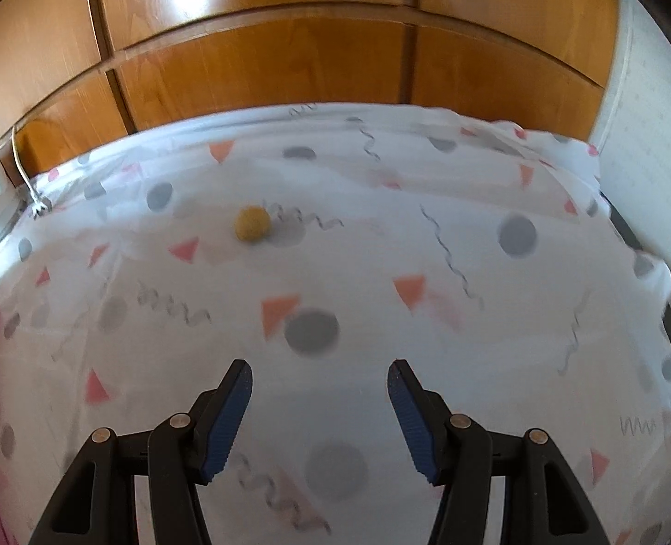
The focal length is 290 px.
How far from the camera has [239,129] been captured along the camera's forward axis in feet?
0.918

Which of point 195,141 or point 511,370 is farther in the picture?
point 195,141

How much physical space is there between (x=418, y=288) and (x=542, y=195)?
204mm

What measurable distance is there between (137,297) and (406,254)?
197mm

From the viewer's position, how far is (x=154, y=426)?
11.6 centimetres

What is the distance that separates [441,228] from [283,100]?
0.860ft

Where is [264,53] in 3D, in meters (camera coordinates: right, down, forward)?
(-0.079, -0.264, 0.258)

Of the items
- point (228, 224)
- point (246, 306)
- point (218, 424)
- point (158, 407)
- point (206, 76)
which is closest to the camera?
point (218, 424)

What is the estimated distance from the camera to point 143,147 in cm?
28.5

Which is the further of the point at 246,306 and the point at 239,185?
the point at 239,185

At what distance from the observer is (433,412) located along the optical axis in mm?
77

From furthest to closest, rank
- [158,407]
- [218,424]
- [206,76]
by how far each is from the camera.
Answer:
[206,76] → [158,407] → [218,424]

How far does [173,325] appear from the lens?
15.8cm

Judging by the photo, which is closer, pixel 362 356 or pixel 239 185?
pixel 362 356

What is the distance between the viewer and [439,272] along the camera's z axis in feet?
0.617

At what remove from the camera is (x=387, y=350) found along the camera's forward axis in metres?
0.152

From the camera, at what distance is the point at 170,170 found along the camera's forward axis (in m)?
0.231

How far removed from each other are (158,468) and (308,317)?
123 millimetres

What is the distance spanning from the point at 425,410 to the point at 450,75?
1.269ft

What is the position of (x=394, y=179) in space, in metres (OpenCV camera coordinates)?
(0.051, -0.079, 0.229)

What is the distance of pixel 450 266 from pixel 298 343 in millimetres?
118

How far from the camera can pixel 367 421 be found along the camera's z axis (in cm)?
12.7

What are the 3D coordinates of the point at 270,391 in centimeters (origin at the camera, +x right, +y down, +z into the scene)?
(-3.3, 6.2, 13.6)
